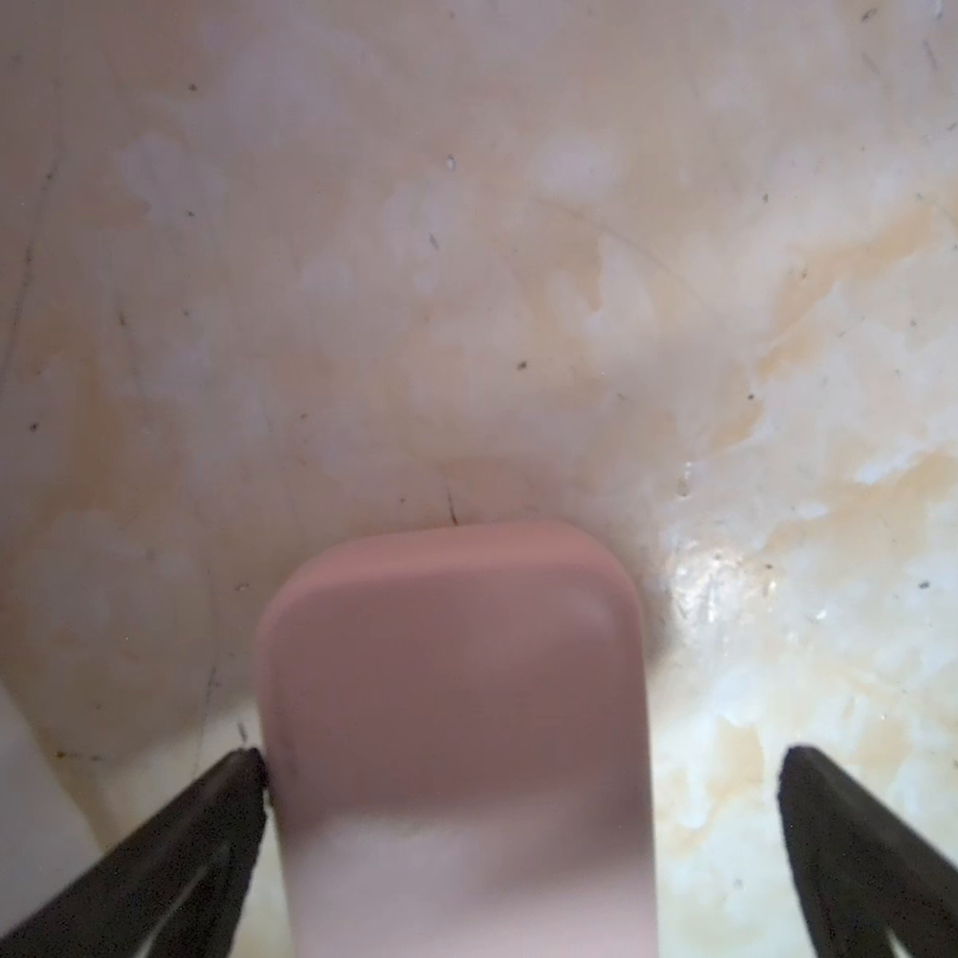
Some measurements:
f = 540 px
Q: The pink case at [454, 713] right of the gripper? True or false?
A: False.
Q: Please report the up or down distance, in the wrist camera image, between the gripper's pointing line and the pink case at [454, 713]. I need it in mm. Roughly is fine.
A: 11mm up.
